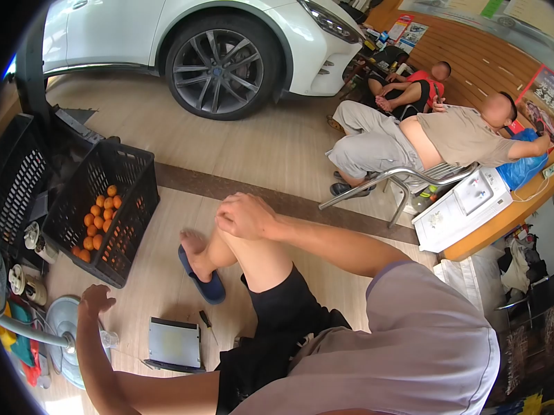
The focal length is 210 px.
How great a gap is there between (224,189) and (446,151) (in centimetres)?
113.7

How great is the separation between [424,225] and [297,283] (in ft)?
4.246

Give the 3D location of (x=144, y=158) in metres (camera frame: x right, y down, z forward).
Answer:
(-0.529, -0.193, 0.703)

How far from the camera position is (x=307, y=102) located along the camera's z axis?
5.775ft

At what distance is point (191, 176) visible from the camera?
40.91 inches

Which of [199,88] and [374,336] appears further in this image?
[199,88]

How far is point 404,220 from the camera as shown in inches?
53.37

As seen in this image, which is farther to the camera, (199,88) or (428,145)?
(199,88)

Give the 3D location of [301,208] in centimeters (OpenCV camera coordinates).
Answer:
(12.9, 0.7, 114.0)

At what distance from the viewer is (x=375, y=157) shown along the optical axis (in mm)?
829

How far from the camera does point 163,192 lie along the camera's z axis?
912 mm

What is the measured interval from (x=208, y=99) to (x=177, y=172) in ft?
1.731

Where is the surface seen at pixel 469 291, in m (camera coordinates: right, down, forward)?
(1.385, 0.616, 0.978)

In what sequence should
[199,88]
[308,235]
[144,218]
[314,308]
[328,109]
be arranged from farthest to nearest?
[328,109] → [199,88] → [144,218] → [314,308] → [308,235]

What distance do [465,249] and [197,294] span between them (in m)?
1.704

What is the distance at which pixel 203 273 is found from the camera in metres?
0.696

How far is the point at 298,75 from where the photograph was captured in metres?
1.046

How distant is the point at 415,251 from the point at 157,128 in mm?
1874

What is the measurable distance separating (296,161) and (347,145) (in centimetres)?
53.8

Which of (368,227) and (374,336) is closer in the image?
(374,336)

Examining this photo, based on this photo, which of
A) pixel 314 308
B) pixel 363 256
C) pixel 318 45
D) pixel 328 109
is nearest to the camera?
pixel 363 256

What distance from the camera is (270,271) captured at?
17.30 inches

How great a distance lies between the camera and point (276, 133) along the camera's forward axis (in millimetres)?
1431
